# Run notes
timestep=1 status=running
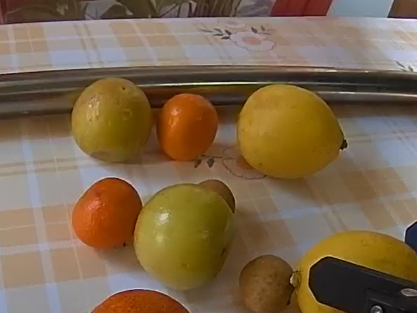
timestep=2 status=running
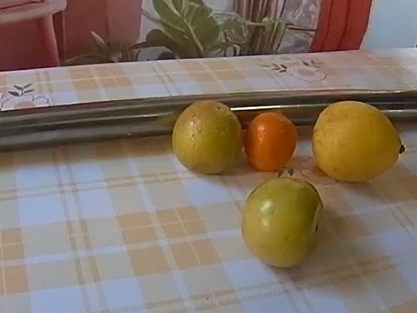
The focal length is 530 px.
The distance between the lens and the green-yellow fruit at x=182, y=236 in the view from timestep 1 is 25.1cm.
